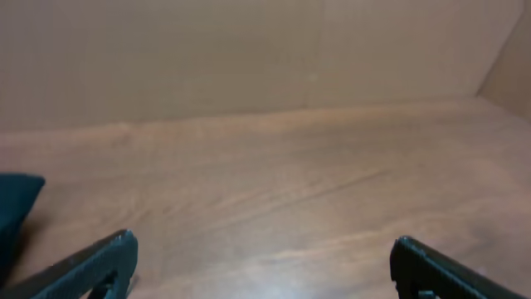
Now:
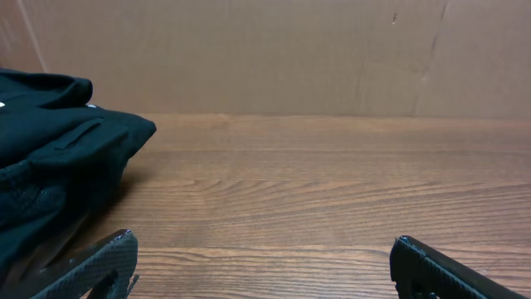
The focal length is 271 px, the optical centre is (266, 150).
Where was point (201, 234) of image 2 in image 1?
hidden
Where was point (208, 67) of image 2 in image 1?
[96, 78]
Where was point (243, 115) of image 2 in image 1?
[144, 122]
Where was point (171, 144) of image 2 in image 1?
[67, 173]
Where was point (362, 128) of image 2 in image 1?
[260, 127]
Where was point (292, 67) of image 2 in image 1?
[190, 73]
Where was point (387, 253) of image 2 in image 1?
[274, 260]
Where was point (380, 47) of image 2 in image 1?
[272, 52]
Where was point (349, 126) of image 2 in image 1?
[249, 126]
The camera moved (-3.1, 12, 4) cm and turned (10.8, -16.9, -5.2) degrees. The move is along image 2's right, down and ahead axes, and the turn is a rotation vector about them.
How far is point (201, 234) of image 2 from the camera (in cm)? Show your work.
Same point in image 1: hidden, so can't triangulate
Depth ≈ 31.1 cm
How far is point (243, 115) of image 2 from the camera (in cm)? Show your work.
Same point in image 1: (144, 122)
Lens distortion: small
With the camera's turn undone = (144, 122) rotated by (-10.8, 16.9, 5.2) degrees = (232, 167)
Shift in y = 167 - 115 = 52 px
Pixels from centre = 167 - 150 = 17 px
Depth = (focal length * move down - pixels from centre * move ahead) / shift = (271 * 12 - 17 * 4) / 52 = (3252 - 68) / 52 = 3184 / 52 = 61.2 cm
